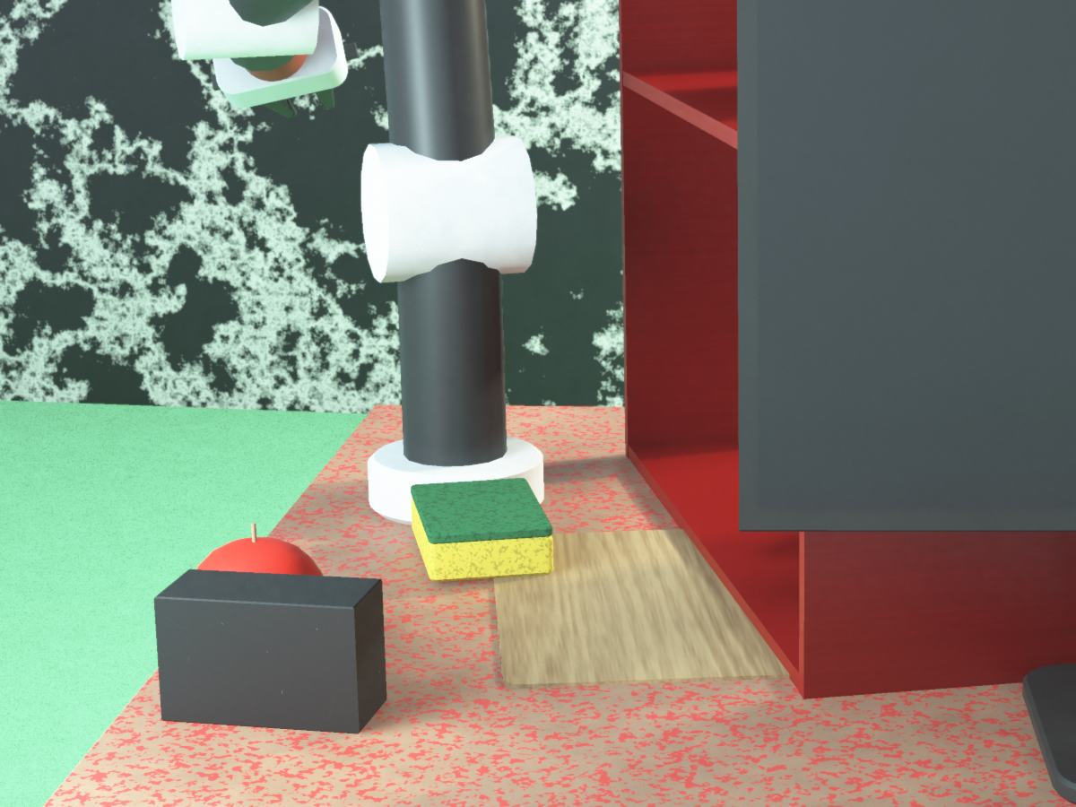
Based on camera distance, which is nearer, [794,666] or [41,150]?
[794,666]

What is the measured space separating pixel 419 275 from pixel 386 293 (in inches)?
125.83

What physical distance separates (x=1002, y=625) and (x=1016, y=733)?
0.249 feet

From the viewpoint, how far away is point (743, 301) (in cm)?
111.3

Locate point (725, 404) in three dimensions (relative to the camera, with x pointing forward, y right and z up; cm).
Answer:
(169.0, 13.2, -0.1)

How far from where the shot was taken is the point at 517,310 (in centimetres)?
464.8

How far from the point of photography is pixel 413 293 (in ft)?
5.004

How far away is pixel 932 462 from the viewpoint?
3.688 feet

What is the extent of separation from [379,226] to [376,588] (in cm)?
36.9

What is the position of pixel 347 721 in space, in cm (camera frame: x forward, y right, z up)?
(118.7, -9.4, -15.7)

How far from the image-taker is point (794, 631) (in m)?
1.293

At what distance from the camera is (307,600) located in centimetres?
118.5

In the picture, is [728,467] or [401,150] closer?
[401,150]

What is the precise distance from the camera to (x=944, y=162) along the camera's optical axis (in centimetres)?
109.0

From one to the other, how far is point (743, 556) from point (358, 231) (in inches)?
130.85

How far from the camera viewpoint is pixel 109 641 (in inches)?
136.61

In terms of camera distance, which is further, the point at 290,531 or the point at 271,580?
the point at 290,531
